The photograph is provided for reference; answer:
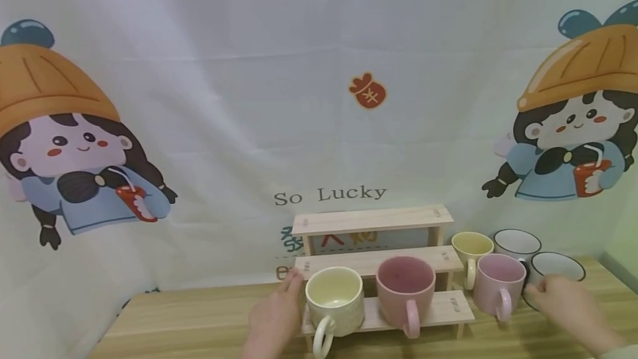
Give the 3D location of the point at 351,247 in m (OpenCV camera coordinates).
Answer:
(0.069, 0.159, 0.682)

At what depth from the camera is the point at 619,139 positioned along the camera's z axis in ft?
1.726

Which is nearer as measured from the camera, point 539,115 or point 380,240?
point 539,115

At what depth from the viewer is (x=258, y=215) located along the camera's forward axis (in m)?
0.642

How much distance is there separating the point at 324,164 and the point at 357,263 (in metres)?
0.227

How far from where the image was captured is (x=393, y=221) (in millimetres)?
606

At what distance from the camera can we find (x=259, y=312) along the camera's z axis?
1.538ft

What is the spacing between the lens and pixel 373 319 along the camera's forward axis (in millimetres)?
535

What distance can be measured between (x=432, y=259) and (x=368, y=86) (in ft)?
1.163

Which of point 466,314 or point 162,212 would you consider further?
point 162,212

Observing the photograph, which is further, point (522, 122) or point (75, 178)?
point (75, 178)

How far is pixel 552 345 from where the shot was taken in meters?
0.487

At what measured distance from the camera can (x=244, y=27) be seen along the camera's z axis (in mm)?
470

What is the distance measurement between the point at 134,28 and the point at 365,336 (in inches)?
24.46

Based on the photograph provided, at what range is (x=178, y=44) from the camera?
47.6cm

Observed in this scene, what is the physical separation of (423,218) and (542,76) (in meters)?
0.323

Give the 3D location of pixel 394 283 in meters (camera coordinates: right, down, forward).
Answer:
(0.124, 0.191, 0.524)

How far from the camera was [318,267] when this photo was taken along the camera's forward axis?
0.594 metres

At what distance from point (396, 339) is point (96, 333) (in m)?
0.537

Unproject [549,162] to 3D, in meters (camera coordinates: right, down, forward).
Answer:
(0.421, -0.034, 0.558)

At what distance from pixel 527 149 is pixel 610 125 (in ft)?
0.466
